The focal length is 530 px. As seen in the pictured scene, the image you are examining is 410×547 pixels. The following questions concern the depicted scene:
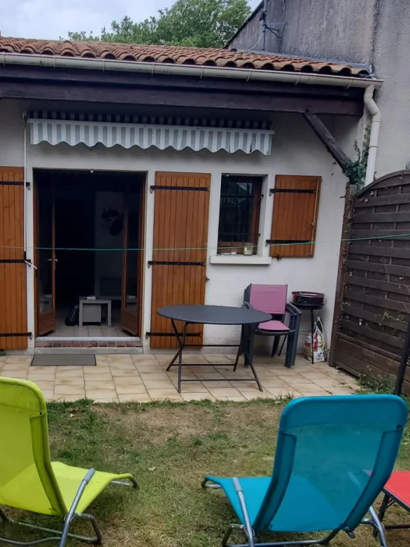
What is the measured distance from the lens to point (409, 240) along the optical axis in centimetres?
592

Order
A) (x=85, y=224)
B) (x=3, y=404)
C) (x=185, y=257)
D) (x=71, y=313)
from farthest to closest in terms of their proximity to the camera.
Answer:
(x=85, y=224)
(x=71, y=313)
(x=185, y=257)
(x=3, y=404)

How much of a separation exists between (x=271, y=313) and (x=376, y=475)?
16.4 ft

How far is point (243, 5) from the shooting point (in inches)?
959

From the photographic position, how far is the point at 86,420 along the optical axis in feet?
14.2

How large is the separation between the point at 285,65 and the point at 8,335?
15.7 feet

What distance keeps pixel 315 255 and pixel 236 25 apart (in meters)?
19.4

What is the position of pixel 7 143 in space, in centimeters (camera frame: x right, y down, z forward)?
(-250, -157, 653)

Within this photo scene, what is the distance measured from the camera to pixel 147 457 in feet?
12.2

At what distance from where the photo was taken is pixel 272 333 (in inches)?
278

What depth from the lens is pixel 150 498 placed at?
3.09m

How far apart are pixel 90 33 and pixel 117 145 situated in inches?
980

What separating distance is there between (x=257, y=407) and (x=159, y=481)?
77.1 inches

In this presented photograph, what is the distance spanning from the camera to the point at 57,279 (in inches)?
461

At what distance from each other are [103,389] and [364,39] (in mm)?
5490

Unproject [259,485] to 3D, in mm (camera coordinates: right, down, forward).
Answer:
(273, 1139, 2754)

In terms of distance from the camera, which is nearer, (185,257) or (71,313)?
(185,257)

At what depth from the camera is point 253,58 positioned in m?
7.18

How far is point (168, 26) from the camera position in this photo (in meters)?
24.2

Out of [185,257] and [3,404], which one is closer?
[3,404]

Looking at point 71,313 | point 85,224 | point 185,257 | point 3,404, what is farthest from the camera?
point 85,224

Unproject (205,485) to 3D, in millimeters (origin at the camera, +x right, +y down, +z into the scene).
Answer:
(-11, 1389, 3299)
